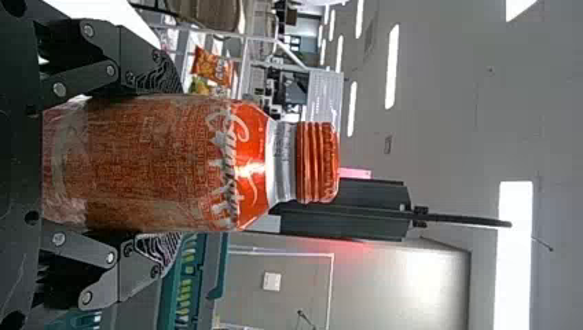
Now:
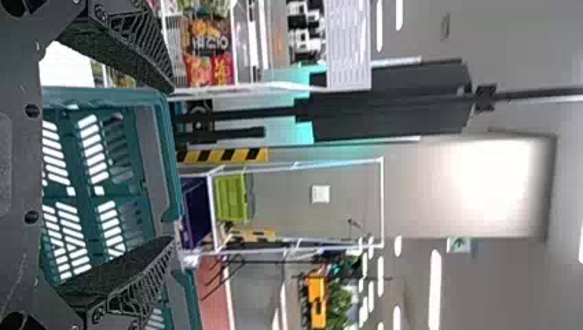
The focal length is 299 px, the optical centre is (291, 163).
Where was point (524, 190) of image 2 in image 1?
[449, 297]
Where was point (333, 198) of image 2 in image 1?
[283, 287]
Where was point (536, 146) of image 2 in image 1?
[456, 259]
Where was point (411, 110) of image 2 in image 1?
[365, 218]
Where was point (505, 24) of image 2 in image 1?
[433, 154]
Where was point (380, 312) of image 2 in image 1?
out of view
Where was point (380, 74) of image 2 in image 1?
[345, 184]
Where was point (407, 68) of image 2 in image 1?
[365, 182]
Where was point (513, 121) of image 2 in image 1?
[440, 234]
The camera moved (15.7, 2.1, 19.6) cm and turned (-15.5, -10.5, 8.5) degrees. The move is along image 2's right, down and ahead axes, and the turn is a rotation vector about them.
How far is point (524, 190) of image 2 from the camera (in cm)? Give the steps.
Same point in image 1: (449, 297)
Lens distortion: small
With the camera's turn undone = (449, 297) rotated by (15.5, 10.5, -8.5) degrees = (526, 190)
Shift in x = 526 - 524 = 2 px, too small to triangulate
Depth by eye ≈ 200.7 cm
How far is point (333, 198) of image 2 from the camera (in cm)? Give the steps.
Same point in image 1: (283, 287)
Lens distortion: small
With the camera's turn undone = (283, 287) rotated by (15.5, 10.5, -8.5) degrees = (349, 197)
Shift in x = 349 - 333 = 16 px
Pixels from centre = 349 - 291 = 58 px
Depth = (focal length · move right - pixels from centre · move ahead) / shift = (299 · 15.7 - 58 · 19.6) / 16 = (4694.3 - 1136.8) / 16 = 3557.5 / 16 = 222.3 cm
